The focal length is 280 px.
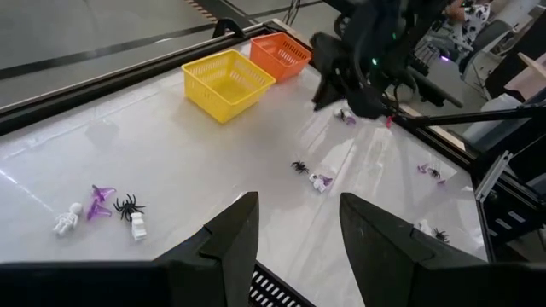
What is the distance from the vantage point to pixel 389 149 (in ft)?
2.175

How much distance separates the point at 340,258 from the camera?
15.73 inches

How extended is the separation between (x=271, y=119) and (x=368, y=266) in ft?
1.577

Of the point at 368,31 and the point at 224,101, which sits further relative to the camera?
the point at 224,101

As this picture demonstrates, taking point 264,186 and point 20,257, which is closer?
point 20,257

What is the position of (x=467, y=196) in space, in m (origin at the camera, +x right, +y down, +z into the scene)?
(0.469, 0.099, 0.670)

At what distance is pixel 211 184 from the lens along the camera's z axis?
0.391 m

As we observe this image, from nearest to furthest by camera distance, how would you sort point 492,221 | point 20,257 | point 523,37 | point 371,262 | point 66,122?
1. point 371,262
2. point 20,257
3. point 66,122
4. point 492,221
5. point 523,37

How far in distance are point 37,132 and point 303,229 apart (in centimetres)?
36.7

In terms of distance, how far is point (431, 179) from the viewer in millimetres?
651

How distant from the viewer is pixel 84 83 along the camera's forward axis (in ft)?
1.288

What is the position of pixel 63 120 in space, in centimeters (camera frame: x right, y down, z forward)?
(-28.0, -4.7, 36.1)

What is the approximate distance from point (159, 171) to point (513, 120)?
0.832m

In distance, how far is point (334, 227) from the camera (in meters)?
0.433

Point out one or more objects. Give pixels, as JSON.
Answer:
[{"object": "orange mesh basket", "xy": [279, 54]}, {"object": "yellow mesh basket", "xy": [224, 83]}]

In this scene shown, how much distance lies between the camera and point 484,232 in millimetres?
596

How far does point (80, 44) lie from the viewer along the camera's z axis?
170.4 centimetres

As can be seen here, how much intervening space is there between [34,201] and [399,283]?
360 millimetres
